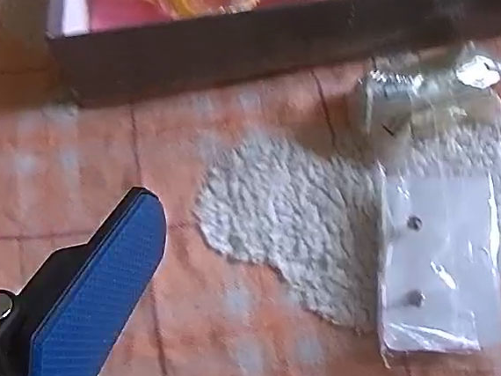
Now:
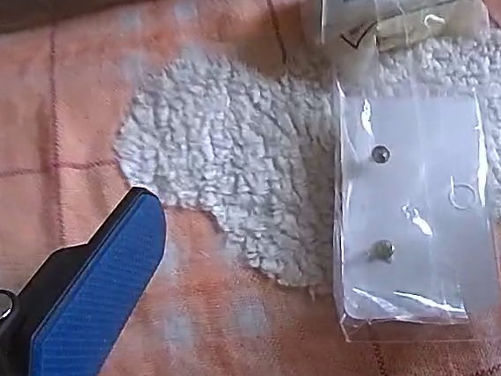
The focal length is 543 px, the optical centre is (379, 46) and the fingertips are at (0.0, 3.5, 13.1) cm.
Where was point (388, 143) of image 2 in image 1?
[420, 214]
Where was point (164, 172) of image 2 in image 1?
[237, 233]
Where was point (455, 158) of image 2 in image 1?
[473, 225]
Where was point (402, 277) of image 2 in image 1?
[430, 318]
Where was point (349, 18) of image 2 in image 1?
[389, 112]
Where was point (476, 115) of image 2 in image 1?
[490, 190]
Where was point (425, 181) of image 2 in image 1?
[450, 244]
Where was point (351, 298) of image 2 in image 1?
[390, 333]
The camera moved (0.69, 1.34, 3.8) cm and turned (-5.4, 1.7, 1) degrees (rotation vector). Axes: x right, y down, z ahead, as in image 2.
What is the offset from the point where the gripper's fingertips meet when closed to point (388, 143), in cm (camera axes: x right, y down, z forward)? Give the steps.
Match in image 1: (420, 214)
Lens distortion: too large to triangulate
Estimated depth ≈ 14.8 cm
Right of the camera = (x - centre x) * depth / focal length = (388 - 379) * 14.8 / 543 = 0.2 cm
Down from the camera = (y - centre y) * depth / focal length = (143 - 46) * 14.8 / 543 = 2.6 cm
From the fingertips = (right, down, depth) - fingertips = (0.2, 2.6, 14.8) - (0.0, 3.5, 13.1) = (0.2, -0.9, 1.7) cm
If I closed now, would that point be between the fingertips? no
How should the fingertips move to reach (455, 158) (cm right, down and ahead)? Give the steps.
Match in image 1: (473, 225)
Lens distortion: too large to triangulate
Estimated depth ≈ 14.6 cm
Right of the camera = (x - centre x) * depth / focal length = (455 - 379) * 14.6 / 543 = 2.0 cm
Down from the camera = (y - centre y) * depth / focal length = (158 - 46) * 14.6 / 543 = 3.0 cm
From the fingertips = (right, down, depth) - fingertips = (2.0, 3.0, 14.6) - (0.0, 3.5, 13.1) = (2.0, -0.5, 1.5) cm
If I closed now, would that point be between the fingertips? no
